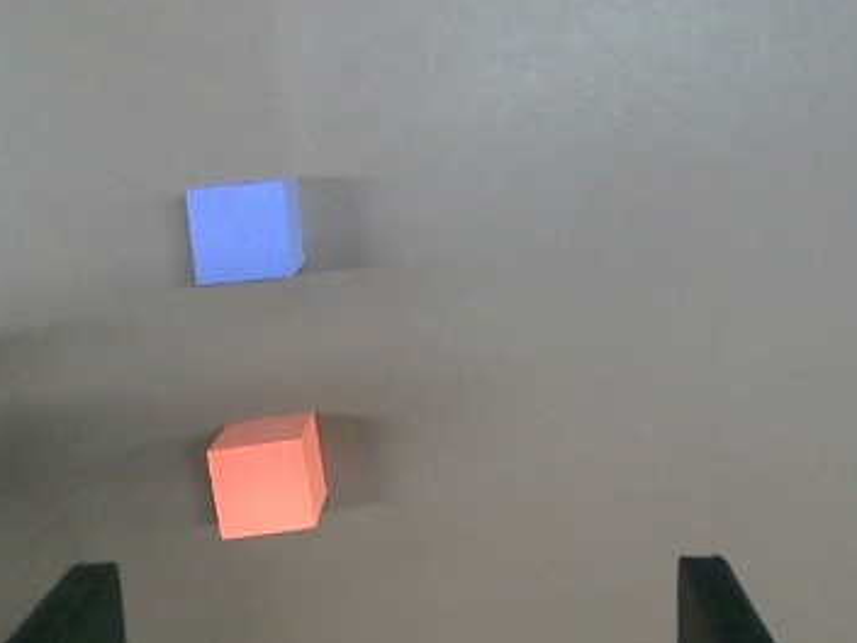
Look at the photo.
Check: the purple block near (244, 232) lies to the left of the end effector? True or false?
True

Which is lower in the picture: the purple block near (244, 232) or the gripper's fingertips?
The gripper's fingertips

